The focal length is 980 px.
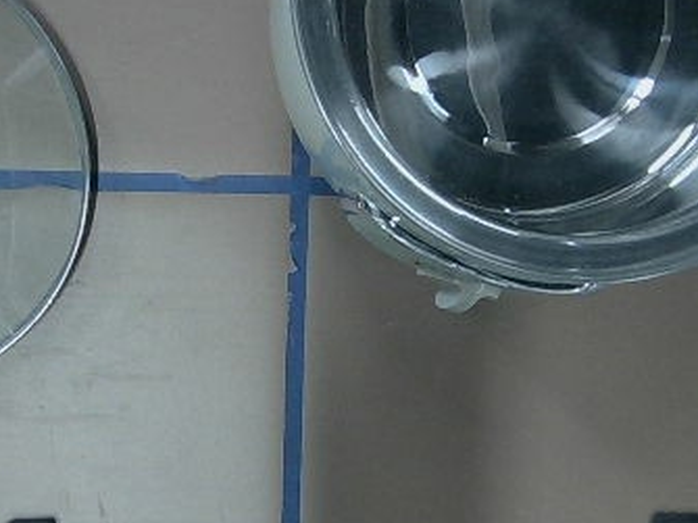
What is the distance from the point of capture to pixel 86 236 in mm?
504

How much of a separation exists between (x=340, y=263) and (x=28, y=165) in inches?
6.71

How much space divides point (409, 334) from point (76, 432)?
0.19 meters

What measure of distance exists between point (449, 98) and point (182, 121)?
136 millimetres

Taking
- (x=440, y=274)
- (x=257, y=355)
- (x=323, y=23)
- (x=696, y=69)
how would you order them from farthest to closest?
(x=257, y=355)
(x=696, y=69)
(x=440, y=274)
(x=323, y=23)

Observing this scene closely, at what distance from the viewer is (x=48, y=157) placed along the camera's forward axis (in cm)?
49.8

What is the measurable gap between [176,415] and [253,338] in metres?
0.06

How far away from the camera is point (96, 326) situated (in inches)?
20.07

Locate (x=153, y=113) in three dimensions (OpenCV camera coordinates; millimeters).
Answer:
(-101, -76, 501)

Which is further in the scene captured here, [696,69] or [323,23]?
[696,69]

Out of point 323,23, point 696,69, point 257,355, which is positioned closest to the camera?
point 323,23

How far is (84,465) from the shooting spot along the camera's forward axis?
0.52 metres

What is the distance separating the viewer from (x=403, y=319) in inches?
20.60

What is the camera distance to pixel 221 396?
519 millimetres

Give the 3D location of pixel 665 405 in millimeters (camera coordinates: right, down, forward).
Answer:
(172, 78, 540)

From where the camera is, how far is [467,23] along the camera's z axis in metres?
0.48

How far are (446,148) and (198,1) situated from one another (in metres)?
0.15

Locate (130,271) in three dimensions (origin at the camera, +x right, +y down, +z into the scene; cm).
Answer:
(-11.5, 0.5, 50.9)

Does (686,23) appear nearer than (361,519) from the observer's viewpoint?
Yes

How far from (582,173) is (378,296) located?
12.1 centimetres

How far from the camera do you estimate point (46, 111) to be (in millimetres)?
495

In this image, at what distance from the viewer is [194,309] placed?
513 mm

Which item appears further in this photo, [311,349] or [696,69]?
[311,349]
